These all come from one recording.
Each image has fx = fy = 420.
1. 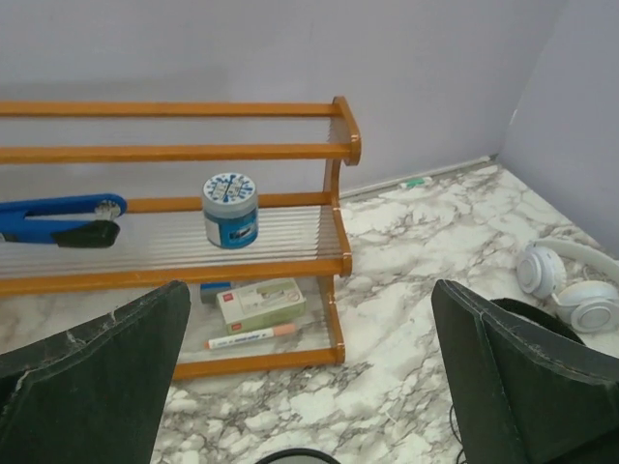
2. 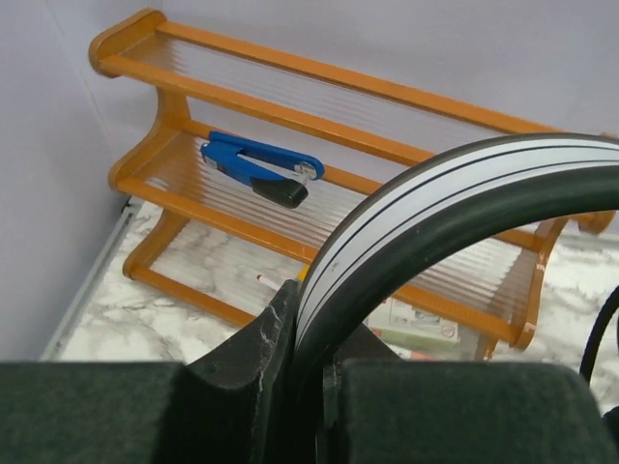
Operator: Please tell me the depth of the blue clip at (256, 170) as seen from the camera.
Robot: approx. 0.500m
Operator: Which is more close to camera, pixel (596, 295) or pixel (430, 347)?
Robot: pixel (430, 347)
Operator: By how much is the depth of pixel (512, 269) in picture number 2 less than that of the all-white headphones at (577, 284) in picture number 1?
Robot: 0.159m
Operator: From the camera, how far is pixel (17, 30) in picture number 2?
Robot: approx. 0.491m
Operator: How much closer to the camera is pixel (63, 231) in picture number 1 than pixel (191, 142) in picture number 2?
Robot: 0.083m
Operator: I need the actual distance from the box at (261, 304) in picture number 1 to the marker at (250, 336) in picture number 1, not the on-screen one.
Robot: approx. 0.045m
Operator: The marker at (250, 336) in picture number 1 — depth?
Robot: approx. 0.568m
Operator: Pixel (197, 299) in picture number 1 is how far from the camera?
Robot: approx. 0.630m
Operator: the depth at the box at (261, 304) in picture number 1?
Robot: approx. 0.575m
